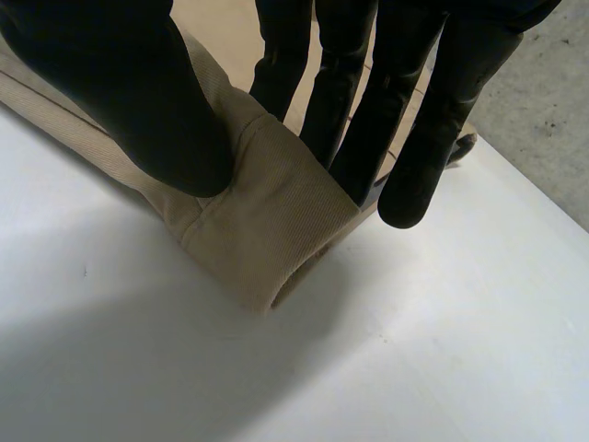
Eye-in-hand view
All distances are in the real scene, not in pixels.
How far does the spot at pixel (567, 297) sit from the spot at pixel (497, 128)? 30.6cm.
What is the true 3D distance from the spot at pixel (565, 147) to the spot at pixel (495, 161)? 9.9cm.
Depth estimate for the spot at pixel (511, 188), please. 52.0cm.
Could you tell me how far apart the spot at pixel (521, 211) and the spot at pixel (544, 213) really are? 5.4cm.
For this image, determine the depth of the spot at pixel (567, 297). 40.4cm.
